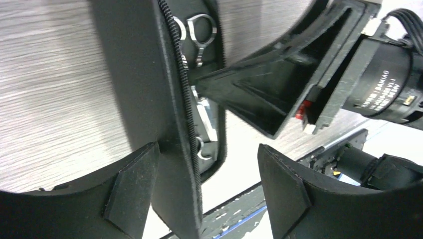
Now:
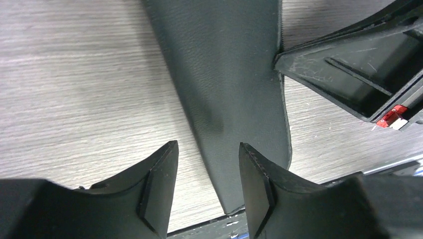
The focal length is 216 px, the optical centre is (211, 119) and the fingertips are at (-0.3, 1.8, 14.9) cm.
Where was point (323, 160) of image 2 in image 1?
[286, 141]
